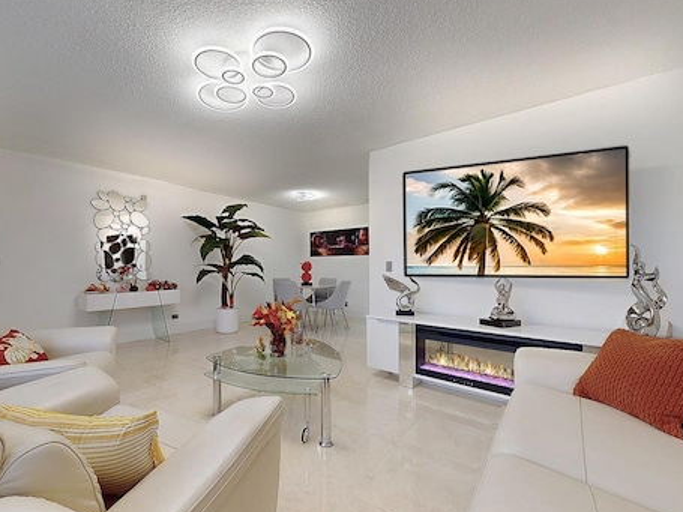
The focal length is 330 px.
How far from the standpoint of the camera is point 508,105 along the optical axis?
2.93 metres

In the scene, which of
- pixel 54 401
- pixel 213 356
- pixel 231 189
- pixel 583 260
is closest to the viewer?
pixel 54 401

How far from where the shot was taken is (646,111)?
270cm

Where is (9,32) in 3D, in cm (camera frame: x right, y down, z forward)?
(-188, -127, 158)

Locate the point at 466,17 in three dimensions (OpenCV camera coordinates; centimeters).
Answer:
(63, -127, 190)

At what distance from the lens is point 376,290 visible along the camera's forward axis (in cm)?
362

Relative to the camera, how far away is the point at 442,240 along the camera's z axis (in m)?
3.13

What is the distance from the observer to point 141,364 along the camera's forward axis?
3.19 metres

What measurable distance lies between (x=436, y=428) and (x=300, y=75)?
254 cm

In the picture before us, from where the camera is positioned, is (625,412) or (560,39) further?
(560,39)

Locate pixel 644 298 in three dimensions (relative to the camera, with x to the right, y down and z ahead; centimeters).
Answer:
(182, 27, 237)

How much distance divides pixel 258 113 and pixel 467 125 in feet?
6.19

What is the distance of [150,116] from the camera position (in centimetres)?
262

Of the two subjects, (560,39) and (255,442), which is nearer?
(255,442)

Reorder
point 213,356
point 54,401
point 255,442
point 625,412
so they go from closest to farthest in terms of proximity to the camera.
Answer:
point 255,442 < point 54,401 < point 625,412 < point 213,356

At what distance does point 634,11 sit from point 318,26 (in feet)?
5.38

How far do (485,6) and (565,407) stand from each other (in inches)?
77.1

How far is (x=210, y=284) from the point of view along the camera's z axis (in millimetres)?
5478

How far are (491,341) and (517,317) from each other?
478 mm

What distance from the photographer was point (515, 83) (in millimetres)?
2608

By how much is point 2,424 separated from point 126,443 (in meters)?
0.26

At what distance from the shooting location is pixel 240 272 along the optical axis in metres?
5.84

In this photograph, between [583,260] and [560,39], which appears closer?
[560,39]
